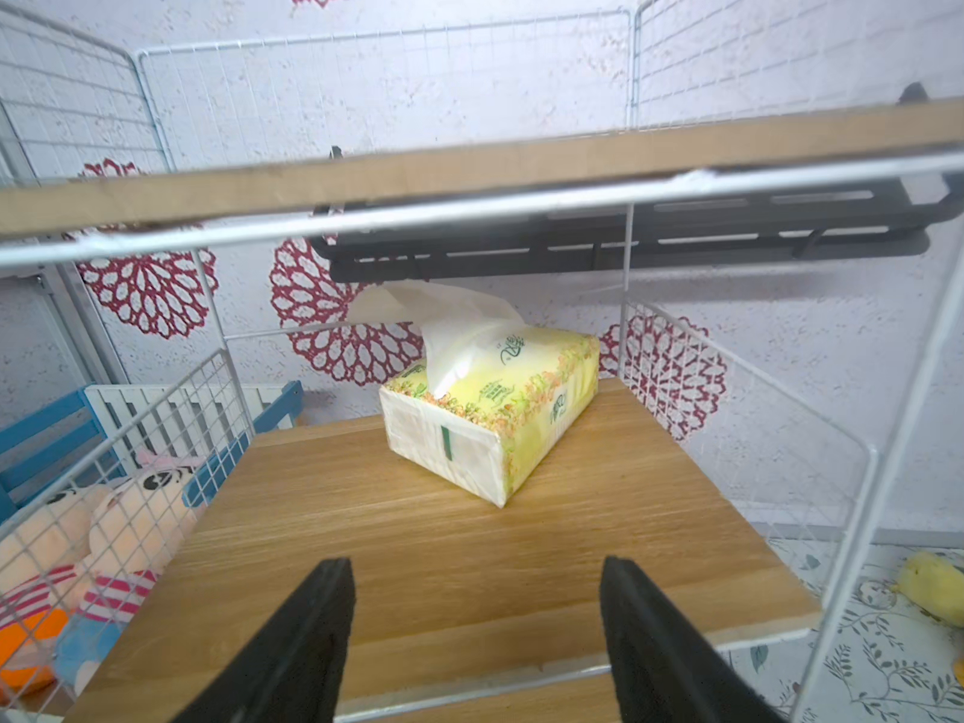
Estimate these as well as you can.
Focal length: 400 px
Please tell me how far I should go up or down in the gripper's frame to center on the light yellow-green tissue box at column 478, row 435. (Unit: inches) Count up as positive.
-1.6
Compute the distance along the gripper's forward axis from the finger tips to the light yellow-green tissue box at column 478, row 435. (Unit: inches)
4.3
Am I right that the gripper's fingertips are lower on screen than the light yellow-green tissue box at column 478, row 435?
yes
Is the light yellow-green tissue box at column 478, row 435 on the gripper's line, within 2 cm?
no
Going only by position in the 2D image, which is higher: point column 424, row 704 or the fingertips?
the fingertips
